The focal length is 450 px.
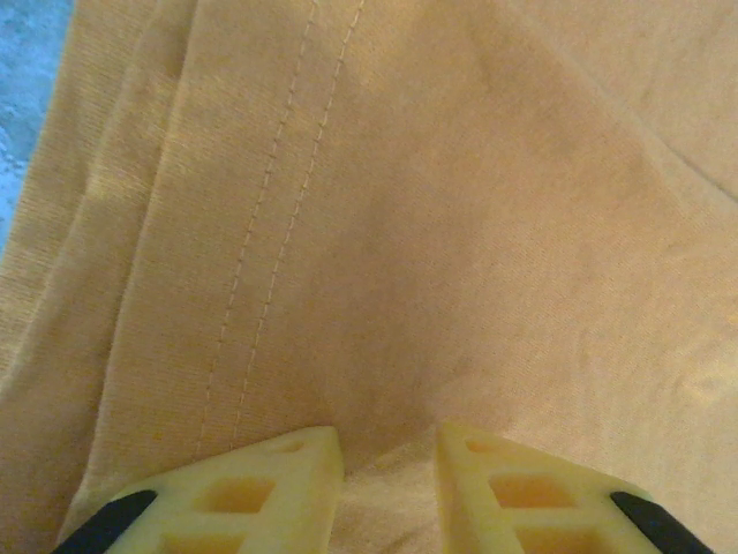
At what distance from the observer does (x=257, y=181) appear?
77 millimetres

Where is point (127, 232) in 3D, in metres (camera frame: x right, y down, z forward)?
(-0.039, -0.007, 0.071)

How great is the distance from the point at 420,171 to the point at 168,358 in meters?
0.056

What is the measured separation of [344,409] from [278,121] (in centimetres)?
5.5

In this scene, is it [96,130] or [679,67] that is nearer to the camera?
[96,130]

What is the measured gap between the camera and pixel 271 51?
0.241 feet

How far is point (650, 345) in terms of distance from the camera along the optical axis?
4.79 inches

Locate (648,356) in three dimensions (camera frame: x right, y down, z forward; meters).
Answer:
(0.075, 0.021, 0.122)

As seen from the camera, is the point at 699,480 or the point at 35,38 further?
the point at 699,480

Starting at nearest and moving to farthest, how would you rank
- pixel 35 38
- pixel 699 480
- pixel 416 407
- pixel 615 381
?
pixel 35 38 → pixel 416 407 → pixel 615 381 → pixel 699 480

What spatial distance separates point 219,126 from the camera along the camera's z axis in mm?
73

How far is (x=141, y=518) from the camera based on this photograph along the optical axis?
0.186 feet

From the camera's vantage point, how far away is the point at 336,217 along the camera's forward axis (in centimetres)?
8.3

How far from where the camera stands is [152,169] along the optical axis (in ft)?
0.232

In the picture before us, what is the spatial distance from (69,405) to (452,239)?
7.3 centimetres

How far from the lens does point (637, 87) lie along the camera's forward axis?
103 mm

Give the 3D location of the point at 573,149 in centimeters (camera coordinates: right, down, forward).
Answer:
(4.4, -2.8, 9.9)

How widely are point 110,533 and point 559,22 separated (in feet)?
0.378

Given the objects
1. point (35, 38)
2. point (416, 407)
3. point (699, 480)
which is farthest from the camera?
point (699, 480)

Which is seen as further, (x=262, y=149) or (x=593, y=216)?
(x=593, y=216)

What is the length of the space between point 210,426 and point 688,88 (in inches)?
5.12

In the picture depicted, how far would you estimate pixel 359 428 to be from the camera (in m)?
0.092
